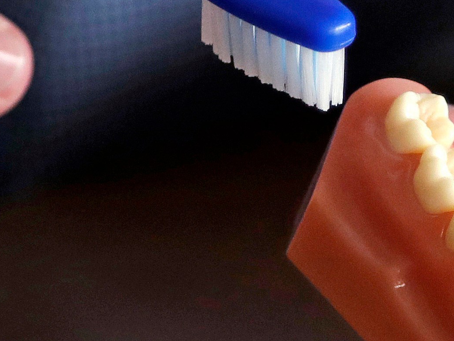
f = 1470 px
What's the depth to the point at (218, 339)? (in mm)
Answer:
315 mm.
Is the camera closer to the point at (23, 335) than to the white bristle at pixel (275, 58)? Reply YES or NO.
Answer:
NO.
How far is the point at (265, 333) from where the picture was taken? (in mm)
Answer:
317 mm.
What's the camera's distance to the point at (52, 327)? (in mm)
Answer:
320 mm.
what's the real distance the white bristle at pixel (275, 58) to the point at (52, 327)
(in mm)
Answer:
104 mm.
